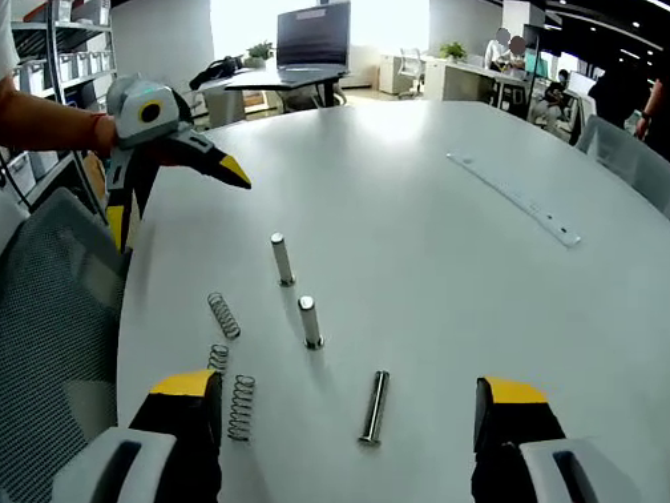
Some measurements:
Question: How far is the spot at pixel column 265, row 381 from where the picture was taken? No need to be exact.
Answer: 207 mm.

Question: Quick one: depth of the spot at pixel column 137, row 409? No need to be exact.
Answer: 175 mm.

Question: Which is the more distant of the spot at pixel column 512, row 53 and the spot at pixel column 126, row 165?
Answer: The spot at pixel column 512, row 53.

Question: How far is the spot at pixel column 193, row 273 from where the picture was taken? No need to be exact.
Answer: 295 mm.

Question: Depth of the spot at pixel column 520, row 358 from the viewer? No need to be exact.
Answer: 204 mm.

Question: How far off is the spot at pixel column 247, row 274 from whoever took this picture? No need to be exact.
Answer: 294 mm.

